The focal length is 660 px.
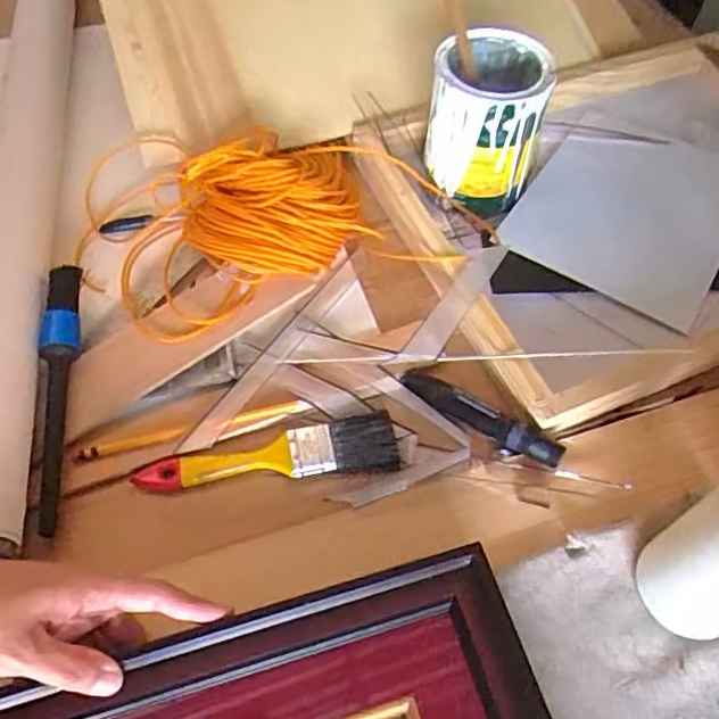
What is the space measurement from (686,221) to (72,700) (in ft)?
2.406

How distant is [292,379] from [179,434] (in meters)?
0.098

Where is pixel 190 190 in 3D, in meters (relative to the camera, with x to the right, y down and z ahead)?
(-0.157, -0.157, 0.614)

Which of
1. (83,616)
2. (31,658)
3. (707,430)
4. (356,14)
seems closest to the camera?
(31,658)

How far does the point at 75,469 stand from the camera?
0.493 m

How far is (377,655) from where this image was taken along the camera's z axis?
0.465 m

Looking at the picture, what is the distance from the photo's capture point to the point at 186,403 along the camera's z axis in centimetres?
52.5

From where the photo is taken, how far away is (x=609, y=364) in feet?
1.651

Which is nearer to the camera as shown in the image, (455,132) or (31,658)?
(31,658)

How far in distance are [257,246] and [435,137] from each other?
0.196m

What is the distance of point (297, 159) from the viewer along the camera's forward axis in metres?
0.604

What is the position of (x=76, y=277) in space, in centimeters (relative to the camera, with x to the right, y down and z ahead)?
(-23.8, -6.9, 55.5)

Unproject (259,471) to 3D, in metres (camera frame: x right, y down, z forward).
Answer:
(-0.075, 0.085, 0.499)

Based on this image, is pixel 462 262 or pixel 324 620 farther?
pixel 462 262

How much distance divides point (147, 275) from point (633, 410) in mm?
438

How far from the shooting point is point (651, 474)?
498mm

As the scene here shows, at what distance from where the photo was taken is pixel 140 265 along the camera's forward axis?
1.997 feet

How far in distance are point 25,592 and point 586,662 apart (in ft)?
1.124

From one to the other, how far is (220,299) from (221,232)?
0.200 ft

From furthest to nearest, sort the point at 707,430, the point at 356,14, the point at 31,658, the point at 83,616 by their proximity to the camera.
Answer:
the point at 356,14
the point at 707,430
the point at 83,616
the point at 31,658

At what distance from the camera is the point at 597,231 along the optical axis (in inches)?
29.55

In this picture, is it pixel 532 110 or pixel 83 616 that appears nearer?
pixel 83 616

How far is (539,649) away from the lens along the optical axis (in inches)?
16.74
